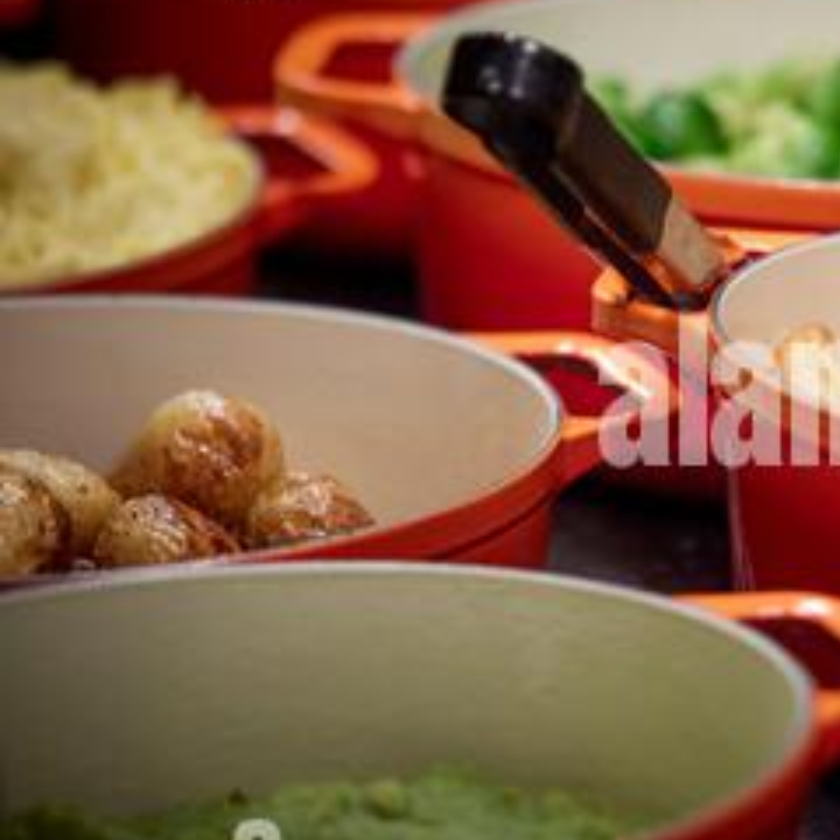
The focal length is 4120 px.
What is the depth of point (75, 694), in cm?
93.0
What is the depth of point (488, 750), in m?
0.95
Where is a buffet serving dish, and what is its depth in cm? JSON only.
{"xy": [834, 15], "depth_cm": 138.6}
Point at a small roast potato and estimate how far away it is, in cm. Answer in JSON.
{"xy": [204, 456], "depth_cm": 105.8}
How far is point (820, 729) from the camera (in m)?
0.88
